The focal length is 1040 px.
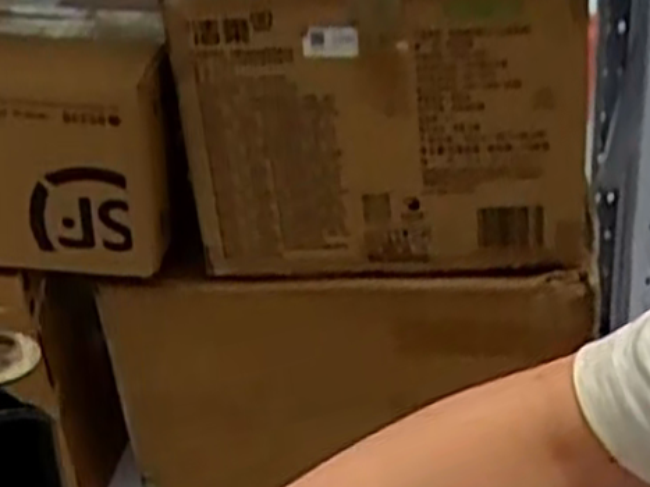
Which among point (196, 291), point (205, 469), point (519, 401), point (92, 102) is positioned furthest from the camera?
point (205, 469)

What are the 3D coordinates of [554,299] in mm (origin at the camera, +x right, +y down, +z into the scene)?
(230, 56, 1035)

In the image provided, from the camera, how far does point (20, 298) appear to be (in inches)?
41.47

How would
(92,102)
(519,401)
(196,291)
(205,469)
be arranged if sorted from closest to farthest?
1. (519,401)
2. (92,102)
3. (196,291)
4. (205,469)

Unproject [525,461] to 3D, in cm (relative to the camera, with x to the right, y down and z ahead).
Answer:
(7.9, 8.5, 40.6)

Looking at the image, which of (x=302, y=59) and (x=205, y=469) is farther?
(x=205, y=469)

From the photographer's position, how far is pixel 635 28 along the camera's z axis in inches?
53.04

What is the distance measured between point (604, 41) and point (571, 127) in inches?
15.51

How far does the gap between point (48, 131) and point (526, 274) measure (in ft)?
1.551

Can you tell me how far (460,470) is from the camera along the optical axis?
1.343 ft

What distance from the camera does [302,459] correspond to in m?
1.193

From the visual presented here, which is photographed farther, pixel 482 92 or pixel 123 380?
pixel 123 380

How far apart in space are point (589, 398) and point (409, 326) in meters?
0.664

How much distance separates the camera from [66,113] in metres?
0.939

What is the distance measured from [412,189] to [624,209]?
1.765ft

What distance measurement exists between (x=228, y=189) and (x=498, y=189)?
0.262 m

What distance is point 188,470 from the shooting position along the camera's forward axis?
1.195 meters

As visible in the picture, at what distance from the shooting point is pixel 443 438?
1.366 ft

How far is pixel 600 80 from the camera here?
1.332 meters

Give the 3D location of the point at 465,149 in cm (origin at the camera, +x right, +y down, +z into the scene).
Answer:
(13.4, -8.9, 98.8)

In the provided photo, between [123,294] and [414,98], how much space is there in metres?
0.332

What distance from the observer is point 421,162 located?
0.998m

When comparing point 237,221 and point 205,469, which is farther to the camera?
point 205,469
